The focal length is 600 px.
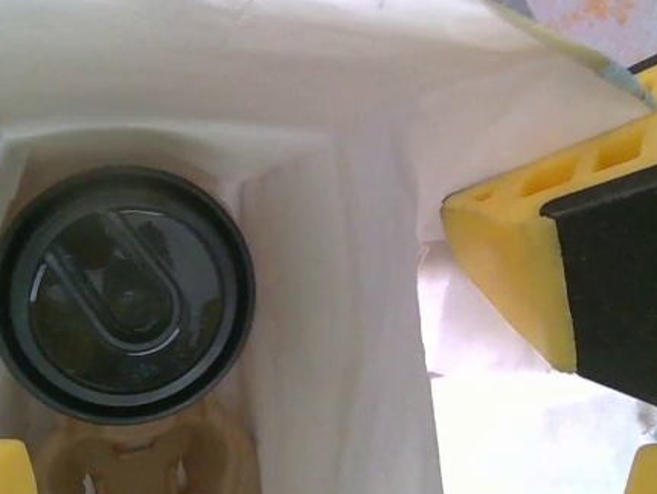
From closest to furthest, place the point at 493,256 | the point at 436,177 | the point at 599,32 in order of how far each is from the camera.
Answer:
1. the point at 493,256
2. the point at 436,177
3. the point at 599,32

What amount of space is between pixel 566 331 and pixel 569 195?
0.025m

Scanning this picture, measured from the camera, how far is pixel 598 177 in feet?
0.318

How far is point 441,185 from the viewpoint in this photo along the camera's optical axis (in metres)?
0.135

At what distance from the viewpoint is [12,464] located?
0.290ft

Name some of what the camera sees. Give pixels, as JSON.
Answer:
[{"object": "takeout coffee", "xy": [121, 295]}]

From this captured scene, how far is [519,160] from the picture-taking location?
0.120 metres

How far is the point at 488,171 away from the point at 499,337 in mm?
48

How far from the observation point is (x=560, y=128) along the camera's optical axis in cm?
11.1

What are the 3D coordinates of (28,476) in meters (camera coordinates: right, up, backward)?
(-0.046, -0.035, -0.091)

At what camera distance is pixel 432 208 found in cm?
13.9

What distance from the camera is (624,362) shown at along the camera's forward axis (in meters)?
0.102

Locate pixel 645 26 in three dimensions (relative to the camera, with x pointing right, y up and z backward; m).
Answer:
(0.279, 0.194, -0.527)

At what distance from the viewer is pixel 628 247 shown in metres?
0.089

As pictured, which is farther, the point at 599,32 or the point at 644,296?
the point at 599,32

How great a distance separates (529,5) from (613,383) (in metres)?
0.580

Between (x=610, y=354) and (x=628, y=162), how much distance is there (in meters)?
0.033

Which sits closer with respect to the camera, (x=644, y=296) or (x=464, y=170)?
(x=644, y=296)
